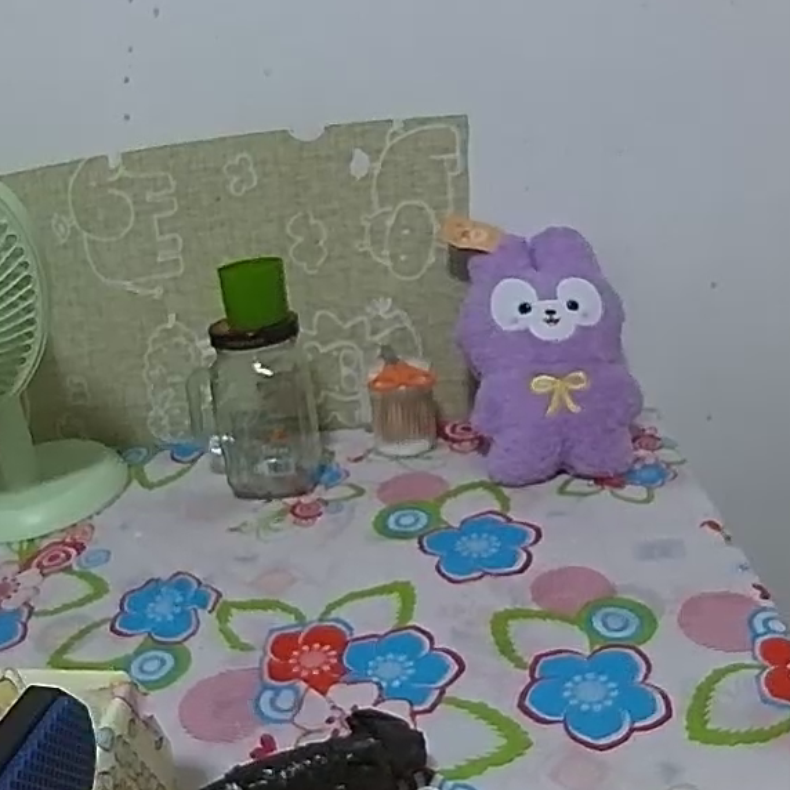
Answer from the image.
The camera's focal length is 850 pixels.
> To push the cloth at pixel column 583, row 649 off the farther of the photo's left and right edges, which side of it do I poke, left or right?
right
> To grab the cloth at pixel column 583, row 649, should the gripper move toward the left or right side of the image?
right
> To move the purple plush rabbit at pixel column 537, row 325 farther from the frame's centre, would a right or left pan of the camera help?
left
